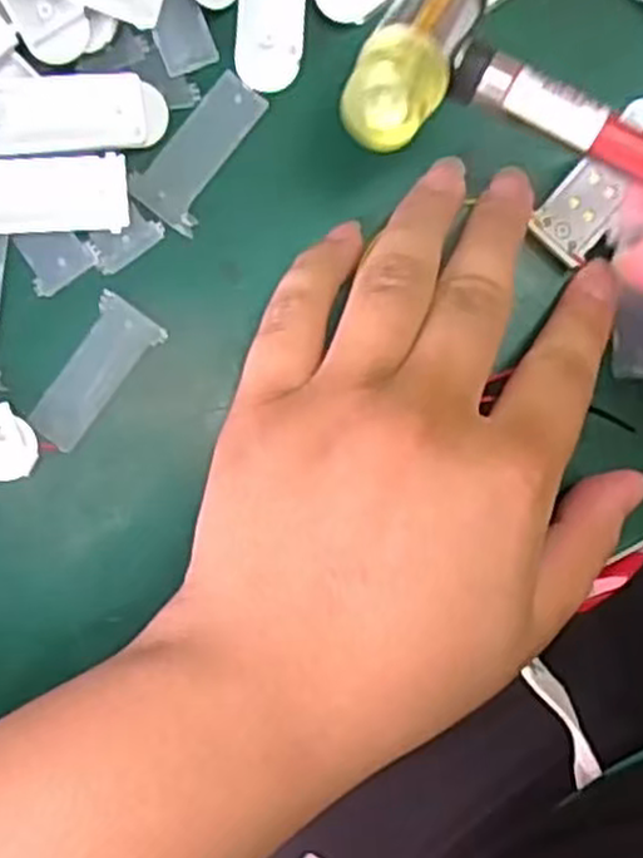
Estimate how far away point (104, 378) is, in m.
0.271
